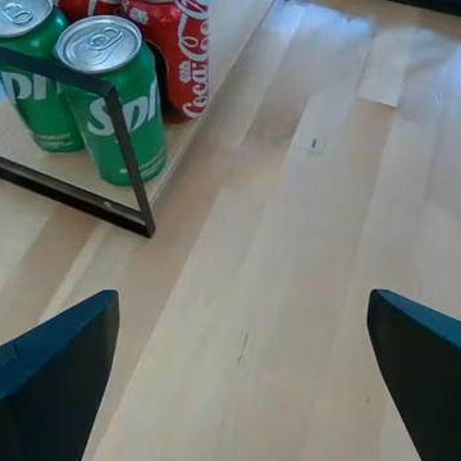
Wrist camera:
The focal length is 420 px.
(1) What's the vertical misalignment between the gripper heading and the green can seen at (22, 24), seen in the wrist cam? Tell me briefly.
Solution: Shift 9.4 cm up to line up.
(2) What forward distance along the approach axis separates the fingertips from the red Coca-Cola can seen at (185, 27)? Tell me briefly.
Solution: 23.5 cm forward.
(3) Where does the red Coca-Cola can seen at (185, 27) lie vertically with respect to the gripper's line of approach, according to the wrist camera? Tell me briefly.
Solution: Roughly 9.5 cm up.
(4) How far forward is the green can seen at (22, 24), measured from the fingertips along where the gripper points? Tell me briefly.
Solution: Roughly 21.0 cm ahead of the tips.
(5) is the green can seen at (22, 24) more right than the gripper fingers
Solution: No
(6) Looking at the image, how far left or right of the fingertips is the red Coca-Cola can seen at (185, 27)? Tell me briefly.
Solution: My estimate is 2.3 cm to the left.
